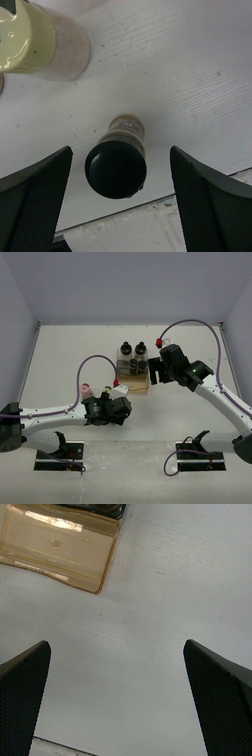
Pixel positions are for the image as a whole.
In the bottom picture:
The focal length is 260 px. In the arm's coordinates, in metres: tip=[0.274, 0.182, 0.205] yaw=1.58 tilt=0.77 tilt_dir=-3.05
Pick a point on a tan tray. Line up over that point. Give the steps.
Tan tray: pixel (53, 521)
Going straight down, the gripper lands at: (130, 606)
Gap right in the picture ~ -0.099 m
Gap up in the picture ~ 0.109 m
Picture right, in the arm's axes = (cos(yaw), sin(yaw)) = (cos(1.58), sin(1.58)) = (-0.009, 1.000)
Picture up, in the arm's axes = (-sin(yaw), cos(yaw)) = (-1.000, -0.009)
Move = gap right * picture right + gap up * picture up = -0.099 * (-0.009, 1.000) + 0.109 * (-1.000, -0.009) = (-0.108, -0.100) m
New position = tip + move = (0.274, 0.182) + (-0.108, -0.100) = (0.166, 0.082) m
Distance to move = sqrt((-0.108)**2 + (-0.100)**2) = 0.147 m
Lined up before the move (within 0.02 m)? 0.147 >= 0.02, so no
